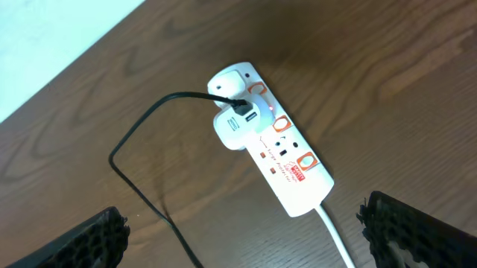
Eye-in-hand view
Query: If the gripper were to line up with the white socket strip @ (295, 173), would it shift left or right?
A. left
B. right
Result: B
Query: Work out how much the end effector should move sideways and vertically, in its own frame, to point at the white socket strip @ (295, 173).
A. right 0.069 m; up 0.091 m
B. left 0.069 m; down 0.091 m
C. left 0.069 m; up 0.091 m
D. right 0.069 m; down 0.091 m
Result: D
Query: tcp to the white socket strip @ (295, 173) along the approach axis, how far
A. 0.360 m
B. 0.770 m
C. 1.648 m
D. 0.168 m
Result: D
